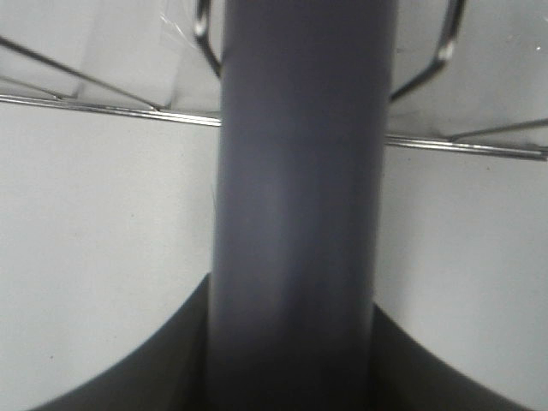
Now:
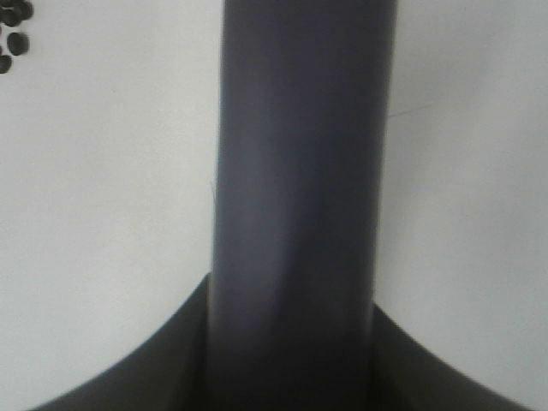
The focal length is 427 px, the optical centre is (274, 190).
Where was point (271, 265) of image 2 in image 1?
moved
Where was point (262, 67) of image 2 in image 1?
moved
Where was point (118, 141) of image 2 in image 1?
out of view
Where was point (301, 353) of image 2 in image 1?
moved
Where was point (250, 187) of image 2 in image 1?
moved
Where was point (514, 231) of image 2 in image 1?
out of view
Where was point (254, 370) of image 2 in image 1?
moved
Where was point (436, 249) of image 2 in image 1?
out of view
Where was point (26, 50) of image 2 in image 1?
out of view
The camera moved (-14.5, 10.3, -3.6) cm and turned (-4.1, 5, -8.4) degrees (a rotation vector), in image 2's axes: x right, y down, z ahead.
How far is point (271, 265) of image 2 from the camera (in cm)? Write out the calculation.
Match in image 1: it moved, so can't triangulate
Depth by eye ≈ 8.3 cm
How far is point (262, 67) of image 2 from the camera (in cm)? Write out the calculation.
Match in image 1: it moved, so can't triangulate
Depth by eye ≈ 8.1 cm
